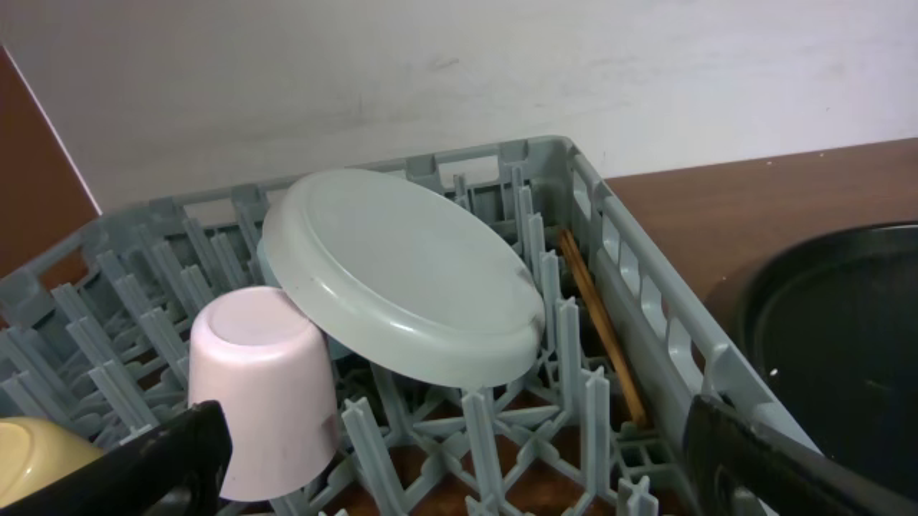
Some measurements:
| lateral correction for the plate @ (402, 275) | Left by 3.0cm |
| forward distance from the fingertips along the gripper's pointing direction to the plate @ (402, 275) | 14.6cm |
